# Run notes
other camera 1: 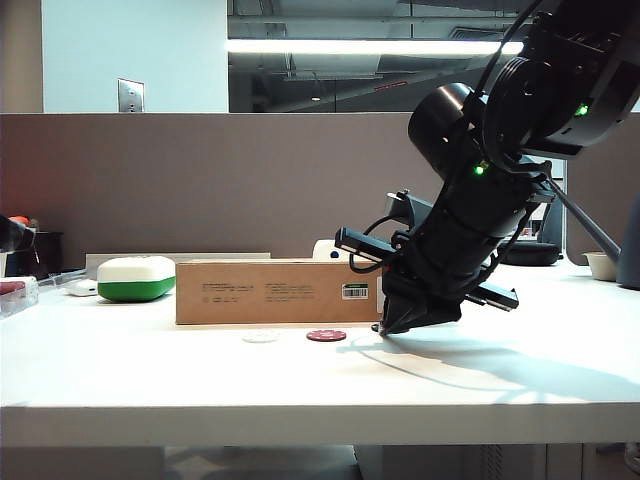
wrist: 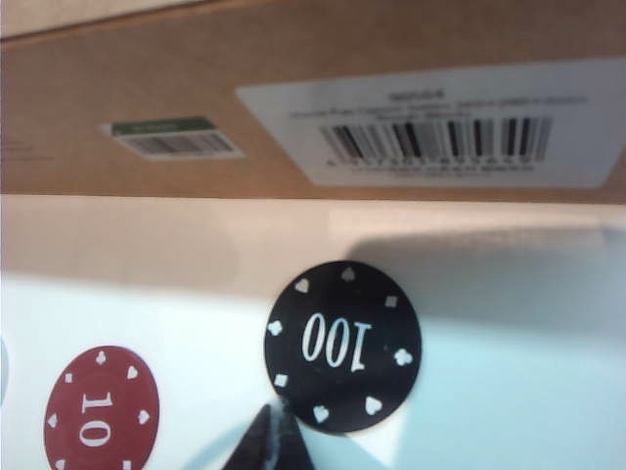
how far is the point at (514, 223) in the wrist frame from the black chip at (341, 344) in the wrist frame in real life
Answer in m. approx 0.049 m
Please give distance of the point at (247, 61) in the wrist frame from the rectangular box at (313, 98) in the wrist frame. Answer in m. It's about 0.012 m.
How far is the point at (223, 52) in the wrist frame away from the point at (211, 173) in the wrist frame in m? Best guess: 0.050 m.
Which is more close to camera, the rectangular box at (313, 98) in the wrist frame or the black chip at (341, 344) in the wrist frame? The rectangular box is closer.
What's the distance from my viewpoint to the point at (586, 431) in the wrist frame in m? Roughly 0.087 m.
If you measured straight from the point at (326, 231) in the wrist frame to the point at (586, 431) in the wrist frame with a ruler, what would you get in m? The distance is about 0.070 m.
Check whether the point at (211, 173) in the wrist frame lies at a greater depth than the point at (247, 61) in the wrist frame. Yes
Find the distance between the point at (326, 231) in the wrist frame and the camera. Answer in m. That's 0.117 m.
